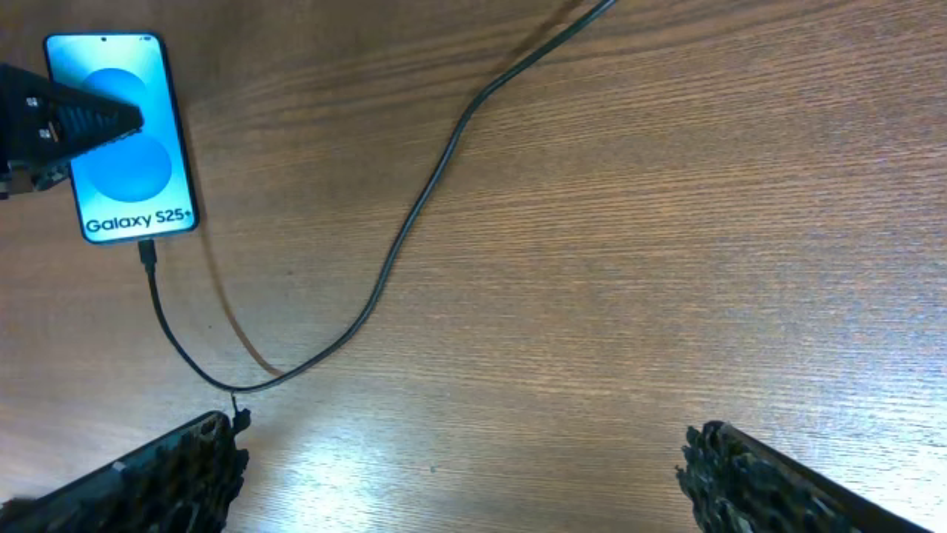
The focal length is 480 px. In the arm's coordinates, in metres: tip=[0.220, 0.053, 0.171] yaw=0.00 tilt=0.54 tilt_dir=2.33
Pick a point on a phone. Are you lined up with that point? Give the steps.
Phone: at (133, 187)
Going straight down, the gripper lands at: (597, 315)
Error right in the picture ≈ -0.337 m
Error up in the picture ≈ 0.081 m
Picture right, in the arm's axes = (cos(yaw), sin(yaw)) = (cos(0.00), sin(0.00)) = (1.000, 0.000)
Picture up, in the arm's axes = (-sin(yaw), cos(yaw)) = (0.000, 1.000)
Move = error right * picture right + error up * picture up = -0.337 * (1.000, 0.000) + 0.081 * (0.000, 1.000) = (-0.337, 0.081) m
Goal = tip + move = (0.220, 0.053) + (-0.337, 0.081) = (-0.117, 0.134) m
Length of the move = sqrt((-0.337)^2 + 0.081^2) = 0.347 m
Lined up (within 0.02 m)? 0.347 >= 0.02, so no
